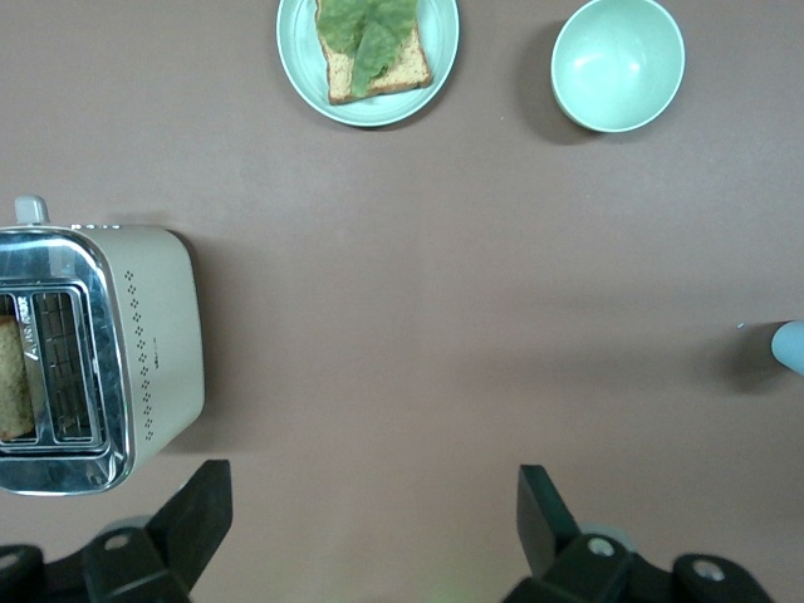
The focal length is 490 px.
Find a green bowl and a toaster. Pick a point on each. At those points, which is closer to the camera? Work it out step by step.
Green bowl: pixel (618, 53), depth: about 52.9 cm
Toaster: pixel (102, 358), depth: about 43.4 cm
Depths: 43.4 < 52.9
Closer to the camera: toaster
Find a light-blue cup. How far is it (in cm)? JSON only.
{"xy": [780, 342], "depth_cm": 56.6}
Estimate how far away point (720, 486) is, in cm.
62.0
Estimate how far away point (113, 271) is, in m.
0.434
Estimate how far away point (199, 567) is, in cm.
13.1
